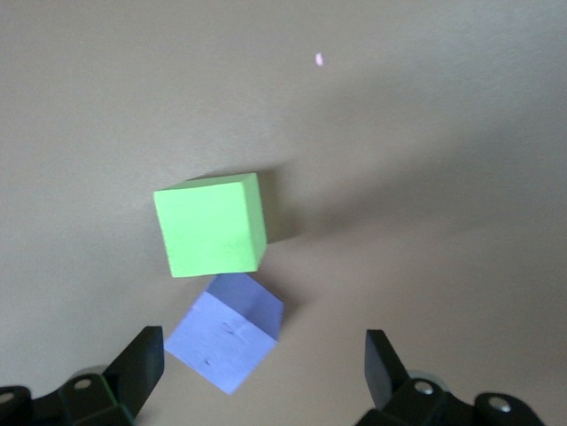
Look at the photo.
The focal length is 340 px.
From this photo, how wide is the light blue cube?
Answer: 0.062 m.
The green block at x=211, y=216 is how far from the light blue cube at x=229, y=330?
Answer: 0.081 m.
